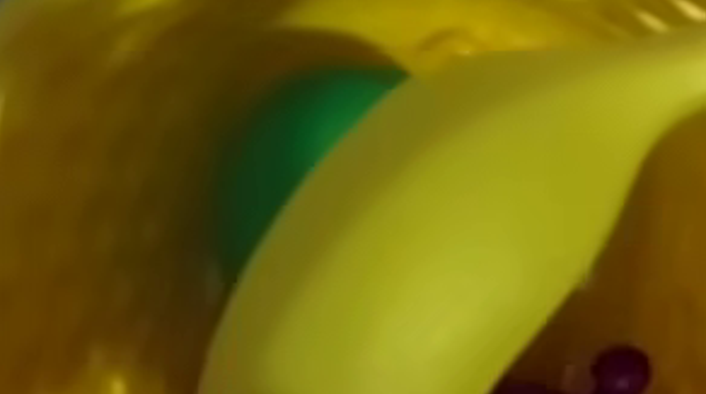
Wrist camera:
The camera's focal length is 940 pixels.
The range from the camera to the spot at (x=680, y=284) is 9in.
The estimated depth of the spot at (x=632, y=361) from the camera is 10in.
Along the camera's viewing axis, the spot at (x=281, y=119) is 8in out.
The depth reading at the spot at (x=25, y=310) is 7in.
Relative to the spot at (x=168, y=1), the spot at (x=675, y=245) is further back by 2in.
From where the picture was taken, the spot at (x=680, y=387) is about 9in away.
